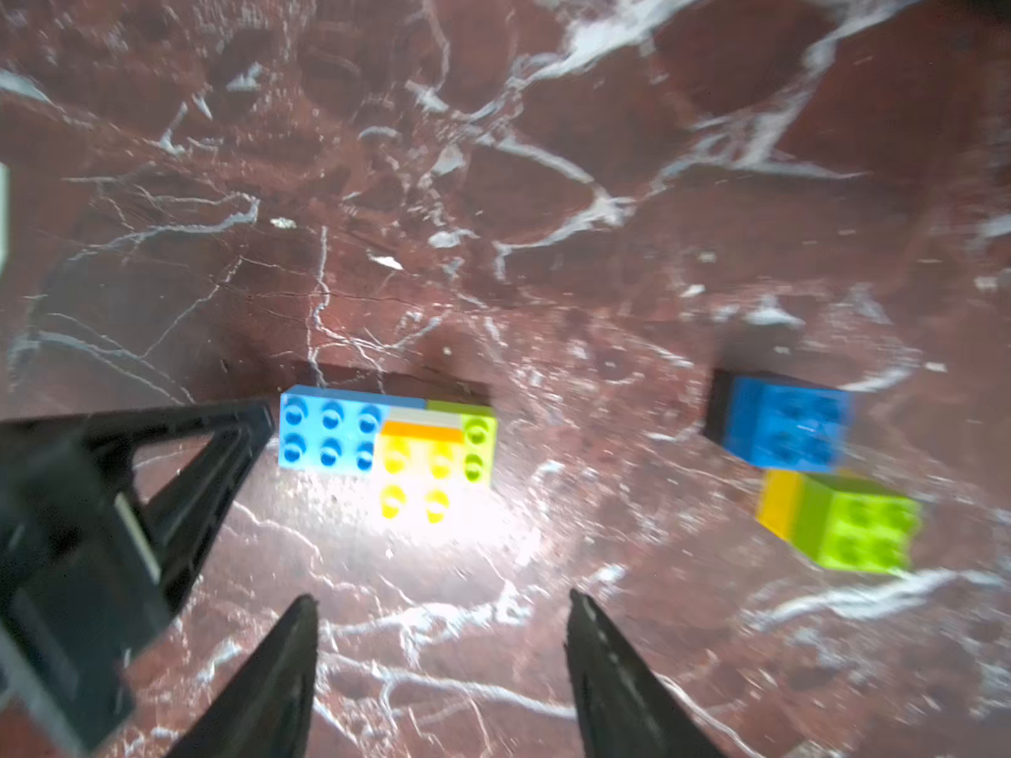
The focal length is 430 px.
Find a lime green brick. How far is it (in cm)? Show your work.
Position in the image: (858, 522)
Edges: (845, 569), (866, 480)
Size in the image = sqrt((866 - 845)^2 + (569 - 480)^2) = 91 px
Actual size: about 3.7 cm
Depth = focal length * actual size / size in the image = 430 * 3.7 / 91 = 17.5 cm
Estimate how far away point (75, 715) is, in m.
0.095
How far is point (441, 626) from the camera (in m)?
0.228
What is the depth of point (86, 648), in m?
0.100
